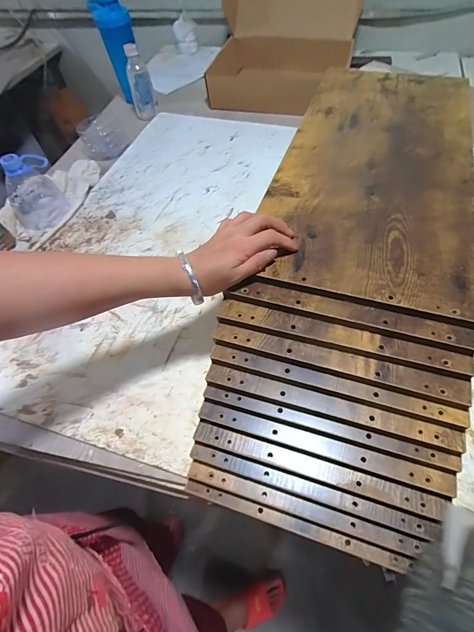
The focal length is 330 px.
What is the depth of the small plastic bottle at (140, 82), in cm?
83.5
